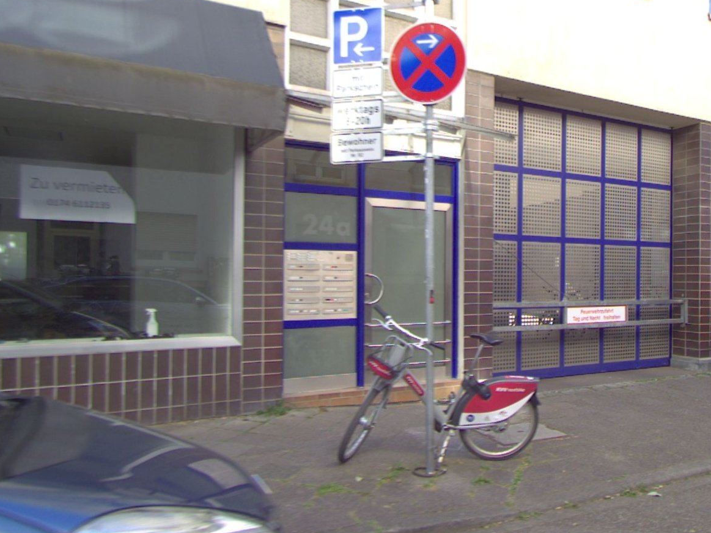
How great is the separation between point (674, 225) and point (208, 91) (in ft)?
24.2

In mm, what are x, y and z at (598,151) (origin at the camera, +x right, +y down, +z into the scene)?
(3530, -1606, 8332)

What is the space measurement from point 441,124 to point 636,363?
205 inches

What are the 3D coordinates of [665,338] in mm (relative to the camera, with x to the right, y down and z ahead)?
(4950, 1111, 8986)

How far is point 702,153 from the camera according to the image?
854cm

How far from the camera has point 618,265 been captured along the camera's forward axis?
8.50 meters

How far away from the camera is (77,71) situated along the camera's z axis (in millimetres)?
4383

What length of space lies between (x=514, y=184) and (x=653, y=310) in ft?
10.9

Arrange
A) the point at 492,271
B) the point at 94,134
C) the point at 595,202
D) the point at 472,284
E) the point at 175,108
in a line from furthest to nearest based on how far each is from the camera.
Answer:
1. the point at 94,134
2. the point at 595,202
3. the point at 492,271
4. the point at 472,284
5. the point at 175,108

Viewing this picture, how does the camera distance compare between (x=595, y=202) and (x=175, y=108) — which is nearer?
(x=175, y=108)

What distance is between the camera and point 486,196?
6949mm

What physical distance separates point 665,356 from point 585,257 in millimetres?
2235

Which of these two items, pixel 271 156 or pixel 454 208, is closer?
pixel 271 156

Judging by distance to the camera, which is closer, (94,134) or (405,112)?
(405,112)

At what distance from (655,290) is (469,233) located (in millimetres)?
3920

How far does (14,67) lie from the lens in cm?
429

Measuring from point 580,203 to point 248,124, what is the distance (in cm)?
527

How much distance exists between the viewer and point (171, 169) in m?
8.88

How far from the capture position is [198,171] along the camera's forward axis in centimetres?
855

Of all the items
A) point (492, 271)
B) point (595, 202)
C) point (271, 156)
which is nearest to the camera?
point (271, 156)

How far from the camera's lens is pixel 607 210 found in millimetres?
8432

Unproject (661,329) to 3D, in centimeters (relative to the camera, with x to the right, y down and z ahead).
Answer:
(486, 97, 894)

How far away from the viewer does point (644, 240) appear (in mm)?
8737
